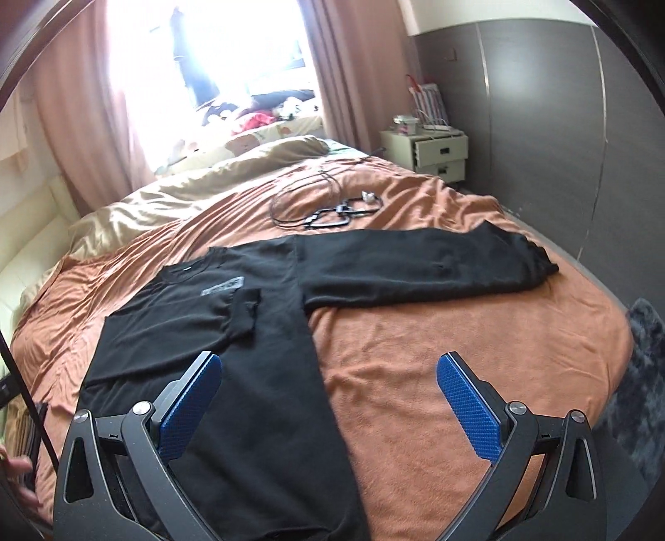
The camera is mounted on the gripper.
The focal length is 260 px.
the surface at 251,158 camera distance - 1096 mm
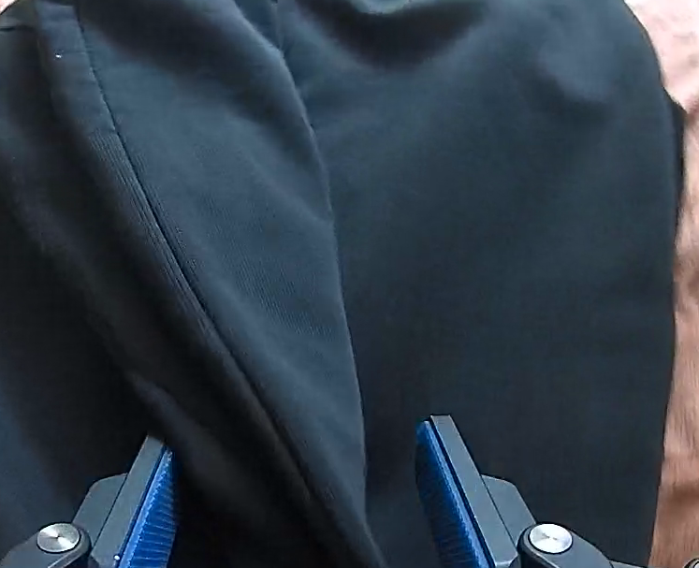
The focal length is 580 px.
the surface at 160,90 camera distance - 147 mm
